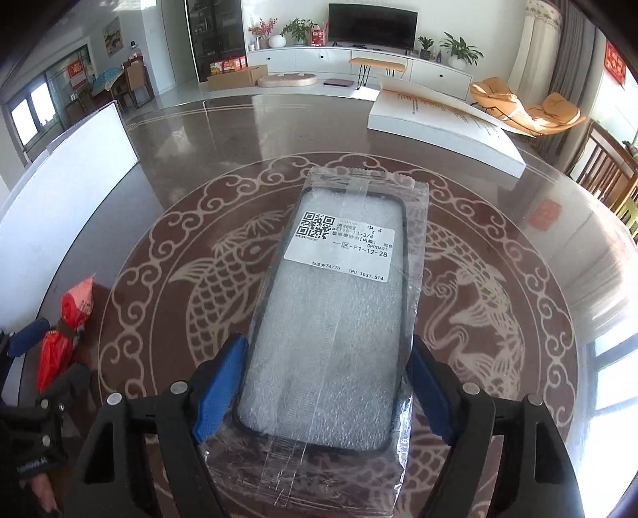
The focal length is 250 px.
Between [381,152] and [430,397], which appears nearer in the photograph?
[430,397]

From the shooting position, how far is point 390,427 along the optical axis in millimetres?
85

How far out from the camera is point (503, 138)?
232 mm

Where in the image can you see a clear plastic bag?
(331, 319)

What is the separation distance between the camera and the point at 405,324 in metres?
0.107

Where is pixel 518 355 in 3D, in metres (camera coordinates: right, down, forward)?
(0.125, 0.052, 0.113)

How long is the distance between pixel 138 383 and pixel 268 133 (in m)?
0.270

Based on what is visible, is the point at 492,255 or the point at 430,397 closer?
the point at 430,397

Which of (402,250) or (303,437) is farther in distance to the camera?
(402,250)

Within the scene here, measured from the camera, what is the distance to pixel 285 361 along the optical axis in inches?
3.97

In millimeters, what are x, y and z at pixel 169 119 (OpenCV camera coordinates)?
(-286, -287, 323)

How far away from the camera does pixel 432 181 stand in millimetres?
198

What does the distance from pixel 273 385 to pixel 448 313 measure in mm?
104

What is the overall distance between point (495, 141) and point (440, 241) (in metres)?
0.205

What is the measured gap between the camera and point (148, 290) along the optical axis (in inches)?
5.42

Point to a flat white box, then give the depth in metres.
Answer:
(443,124), 0.226 metres

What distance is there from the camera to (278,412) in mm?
90

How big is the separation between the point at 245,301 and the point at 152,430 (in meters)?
0.091

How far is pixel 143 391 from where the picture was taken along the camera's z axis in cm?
10.2
